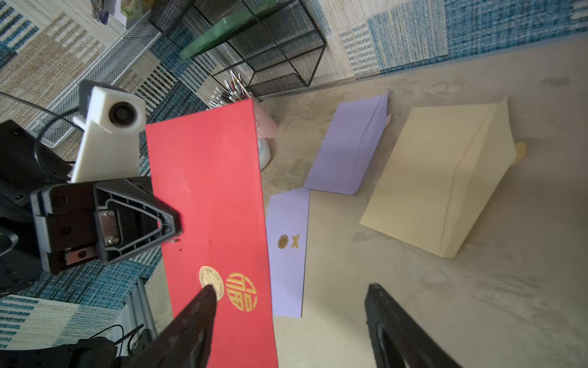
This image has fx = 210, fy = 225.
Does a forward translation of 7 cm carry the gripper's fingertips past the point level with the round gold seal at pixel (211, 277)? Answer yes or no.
Yes.

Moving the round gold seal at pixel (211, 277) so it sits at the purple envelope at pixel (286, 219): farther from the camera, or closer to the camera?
Farther.

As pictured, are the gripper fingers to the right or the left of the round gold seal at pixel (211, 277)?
Right.

